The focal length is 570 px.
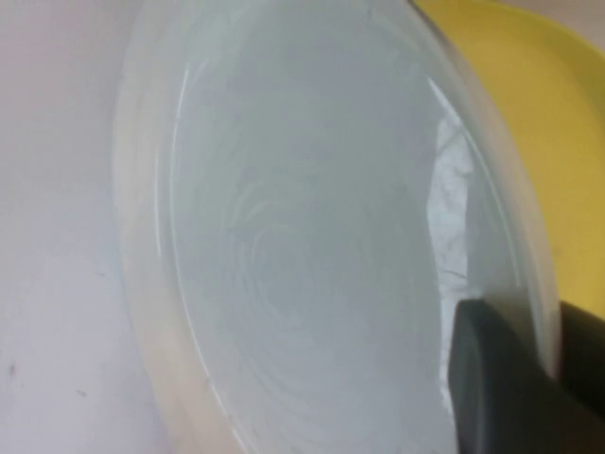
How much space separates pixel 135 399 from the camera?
35.5 centimetres

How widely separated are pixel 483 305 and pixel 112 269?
0.976 feet

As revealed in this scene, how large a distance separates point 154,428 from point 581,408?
0.311 meters

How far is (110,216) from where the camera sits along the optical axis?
0.367 metres

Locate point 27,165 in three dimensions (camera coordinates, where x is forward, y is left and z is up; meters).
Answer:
(0.397, 0.184, 0.047)

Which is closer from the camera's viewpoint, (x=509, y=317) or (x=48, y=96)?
(x=509, y=317)

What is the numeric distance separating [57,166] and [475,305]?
0.340 meters

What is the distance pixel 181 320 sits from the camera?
0.793 ft

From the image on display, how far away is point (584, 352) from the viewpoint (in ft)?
0.327

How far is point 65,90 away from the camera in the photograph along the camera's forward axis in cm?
37.8

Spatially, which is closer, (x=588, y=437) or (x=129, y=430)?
(x=588, y=437)

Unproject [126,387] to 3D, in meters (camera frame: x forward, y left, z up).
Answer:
(0.359, 0.105, -0.096)

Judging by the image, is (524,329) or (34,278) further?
(34,278)

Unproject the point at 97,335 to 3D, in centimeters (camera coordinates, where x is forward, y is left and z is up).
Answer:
(37.4, 12.8, -6.6)

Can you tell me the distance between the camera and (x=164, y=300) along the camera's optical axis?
0.243 m

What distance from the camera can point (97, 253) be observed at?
373 mm

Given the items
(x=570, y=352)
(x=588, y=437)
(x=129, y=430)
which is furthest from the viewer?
(x=129, y=430)

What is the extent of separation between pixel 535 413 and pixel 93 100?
0.352 m

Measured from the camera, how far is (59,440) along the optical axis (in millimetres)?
391

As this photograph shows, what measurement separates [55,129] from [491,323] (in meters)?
0.353

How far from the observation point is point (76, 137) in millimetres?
377

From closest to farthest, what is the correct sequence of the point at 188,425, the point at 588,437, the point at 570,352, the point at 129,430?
the point at 588,437 < the point at 570,352 < the point at 188,425 < the point at 129,430
